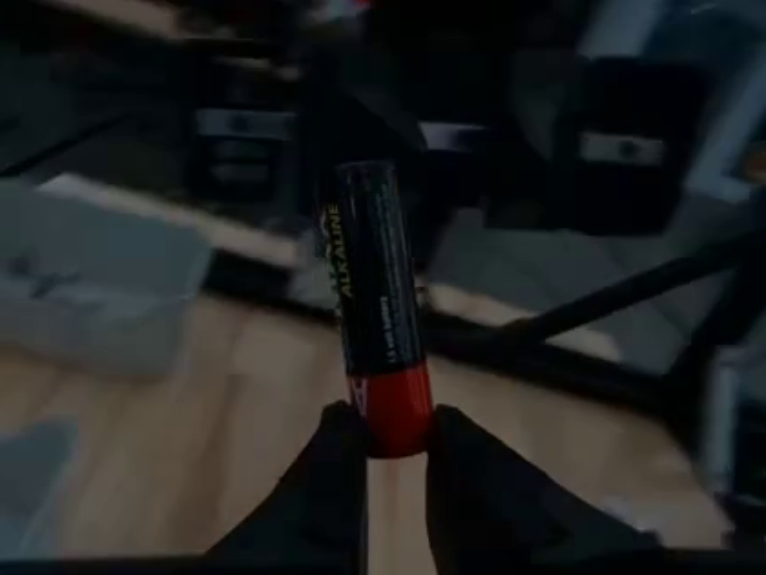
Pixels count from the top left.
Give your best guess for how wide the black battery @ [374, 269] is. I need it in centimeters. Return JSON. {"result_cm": 1.4}
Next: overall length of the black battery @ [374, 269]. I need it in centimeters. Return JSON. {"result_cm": 5.3}
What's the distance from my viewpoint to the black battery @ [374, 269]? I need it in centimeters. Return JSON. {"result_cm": 10.4}
